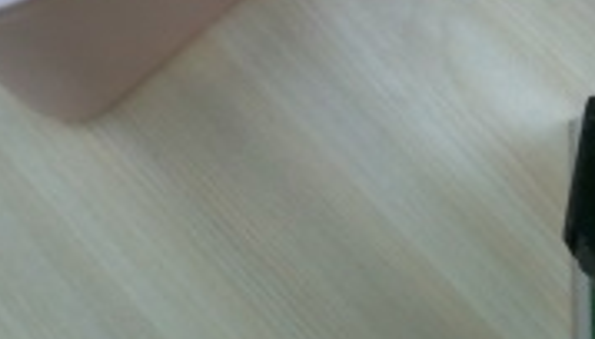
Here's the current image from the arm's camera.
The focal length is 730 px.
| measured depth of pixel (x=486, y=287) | 25.5 cm. |
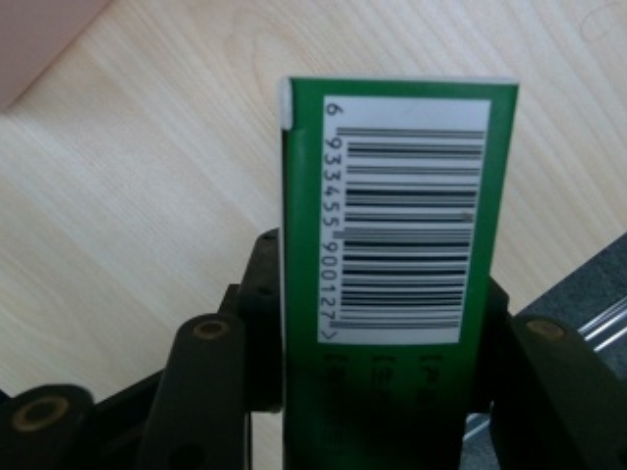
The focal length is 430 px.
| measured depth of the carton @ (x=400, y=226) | 6.4 cm. |
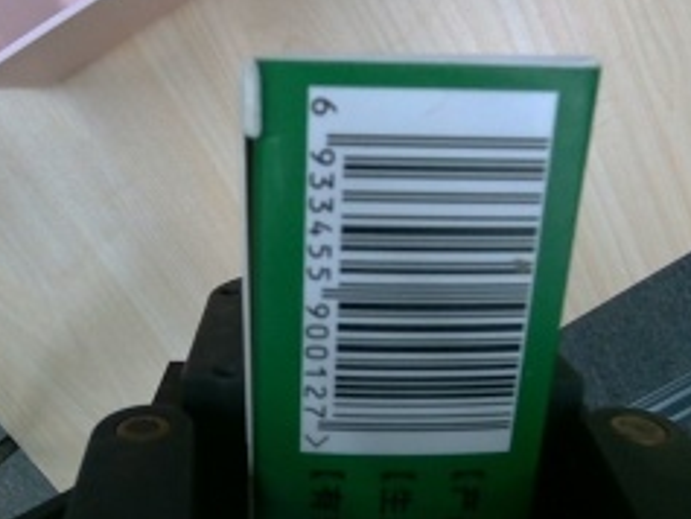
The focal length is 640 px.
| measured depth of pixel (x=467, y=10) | 34.1 cm. |
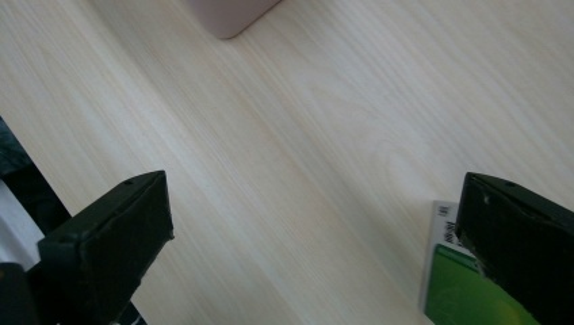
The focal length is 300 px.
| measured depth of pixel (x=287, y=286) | 25.0 cm. |
